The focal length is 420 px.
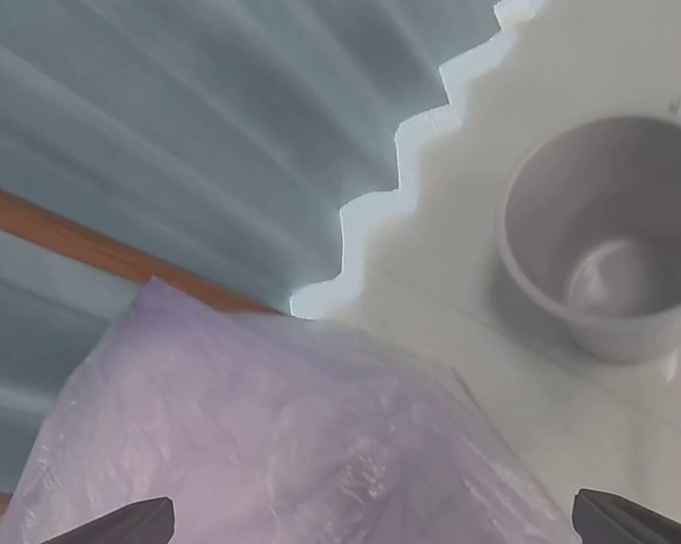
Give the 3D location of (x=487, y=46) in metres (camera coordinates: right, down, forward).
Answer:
(0.323, -0.513, 0.845)

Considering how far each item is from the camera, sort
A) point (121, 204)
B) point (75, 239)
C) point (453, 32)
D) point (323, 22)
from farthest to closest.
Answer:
point (453, 32), point (323, 22), point (121, 204), point (75, 239)

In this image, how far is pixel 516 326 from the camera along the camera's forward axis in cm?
57.0

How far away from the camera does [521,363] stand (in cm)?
54.4

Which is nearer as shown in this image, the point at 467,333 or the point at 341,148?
the point at 467,333

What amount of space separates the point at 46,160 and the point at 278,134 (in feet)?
1.171

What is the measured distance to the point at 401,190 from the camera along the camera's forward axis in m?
0.825

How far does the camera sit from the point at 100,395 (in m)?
0.202

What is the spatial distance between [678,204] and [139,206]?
0.709 m

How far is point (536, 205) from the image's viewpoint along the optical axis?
0.424 m

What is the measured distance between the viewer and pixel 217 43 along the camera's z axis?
535 mm

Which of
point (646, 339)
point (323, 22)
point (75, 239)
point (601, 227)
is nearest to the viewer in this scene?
point (75, 239)

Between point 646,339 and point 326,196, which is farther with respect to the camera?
point 326,196

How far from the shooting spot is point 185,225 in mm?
645

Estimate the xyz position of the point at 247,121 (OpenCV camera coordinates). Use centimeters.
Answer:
(-15.1, -24.4, 65.3)

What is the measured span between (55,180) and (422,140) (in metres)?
0.673

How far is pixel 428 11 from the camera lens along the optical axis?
0.750 meters

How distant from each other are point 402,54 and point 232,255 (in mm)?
473

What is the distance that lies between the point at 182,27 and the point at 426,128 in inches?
20.66

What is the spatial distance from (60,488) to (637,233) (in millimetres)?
663

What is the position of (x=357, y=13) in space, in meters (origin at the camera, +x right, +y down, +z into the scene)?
(0.025, -0.440, 0.647)

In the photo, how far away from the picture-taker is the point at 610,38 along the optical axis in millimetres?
655

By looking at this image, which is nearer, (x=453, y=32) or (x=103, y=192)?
(x=103, y=192)
